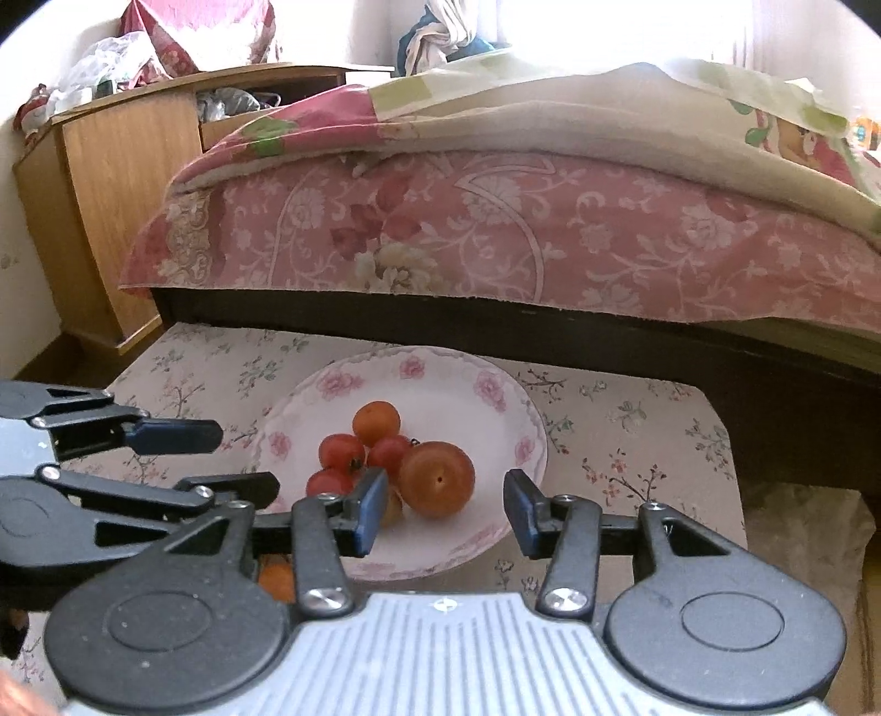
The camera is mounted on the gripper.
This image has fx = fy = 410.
Prompt: Compared with 9 centimeters, is the larger reddish fruit @ 435,478 narrower? Reply YES or NO.
Response: YES.

Prompt: Up or down in the image: which way must the pink floral cover @ 552,229 move to reach the larger reddish fruit @ 435,478?
Response: Down.

Prompt: Up or down in the image: which way must the pink floral cover @ 552,229 move to reach the white flowered plate @ 451,396?
Response: Down.

